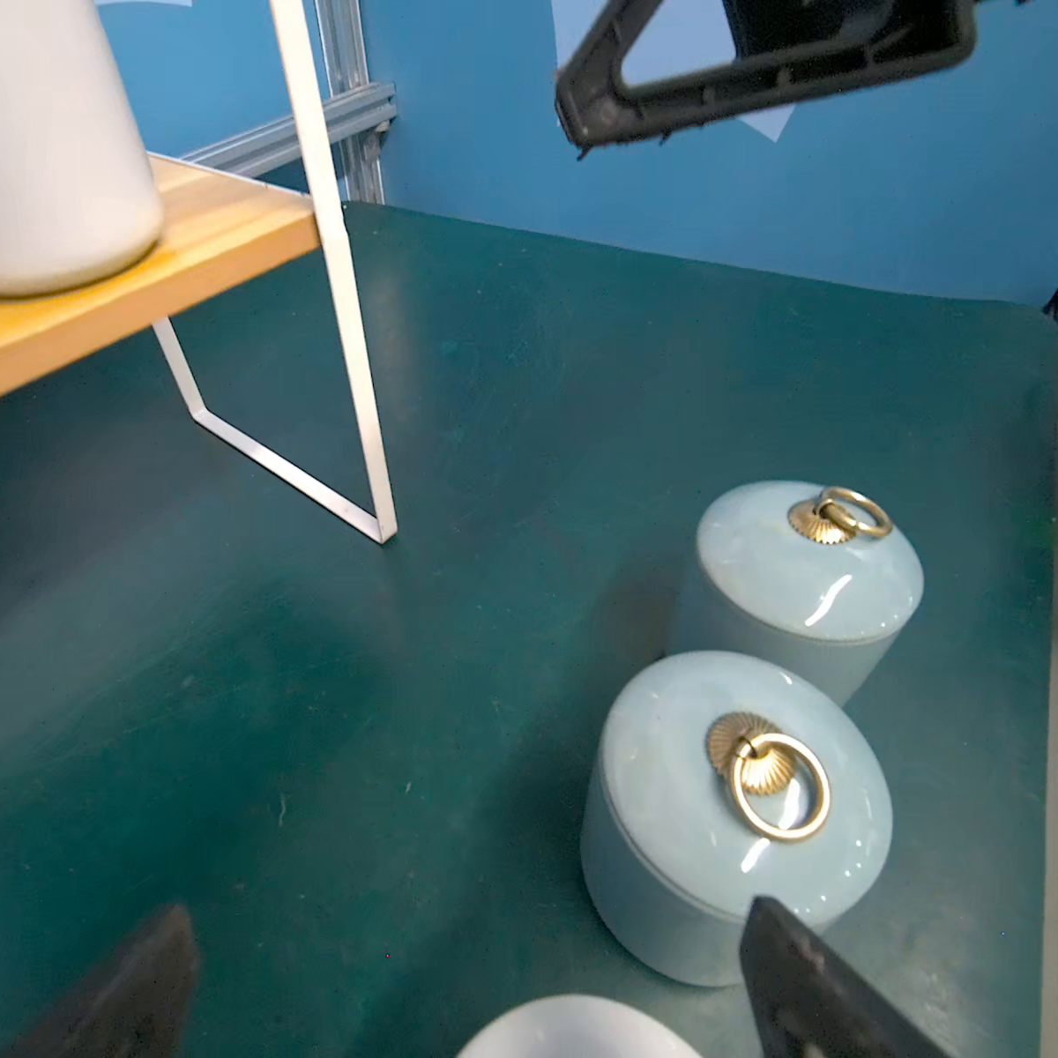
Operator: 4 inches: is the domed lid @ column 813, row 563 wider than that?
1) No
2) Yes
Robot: 1
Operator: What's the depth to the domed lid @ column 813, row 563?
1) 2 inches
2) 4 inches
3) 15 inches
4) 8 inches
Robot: 4
